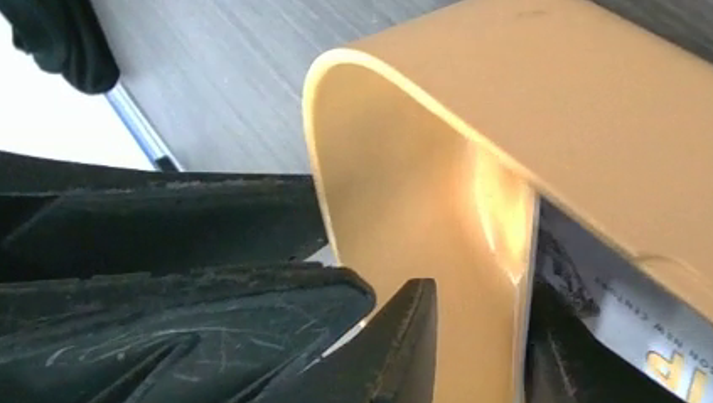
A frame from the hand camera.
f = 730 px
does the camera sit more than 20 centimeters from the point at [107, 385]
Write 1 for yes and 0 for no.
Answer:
0
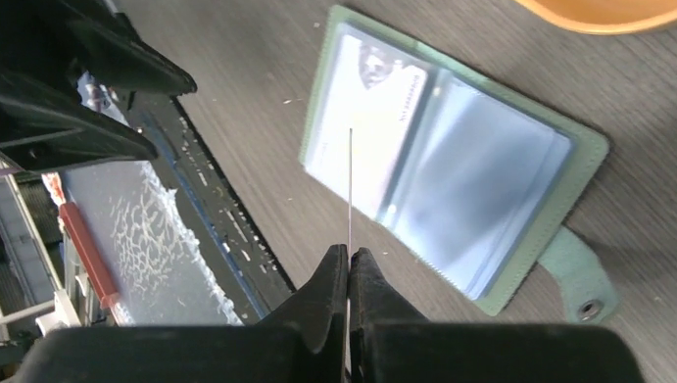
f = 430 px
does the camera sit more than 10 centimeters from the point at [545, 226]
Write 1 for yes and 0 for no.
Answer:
1
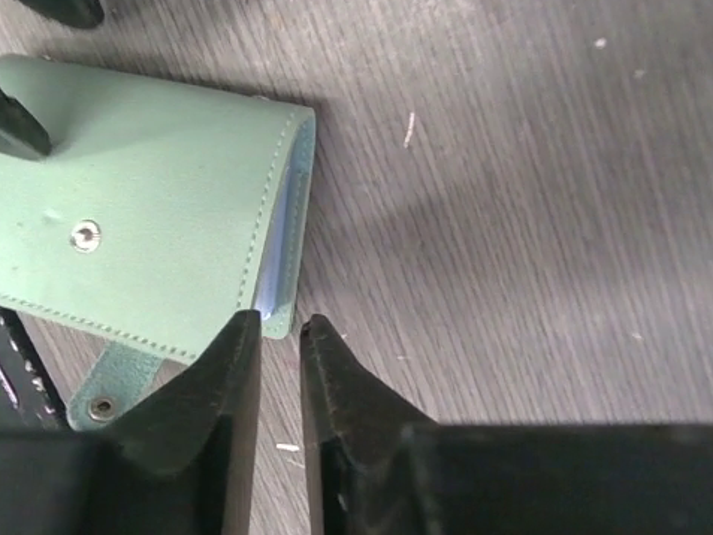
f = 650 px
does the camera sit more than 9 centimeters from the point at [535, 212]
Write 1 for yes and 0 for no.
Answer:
1
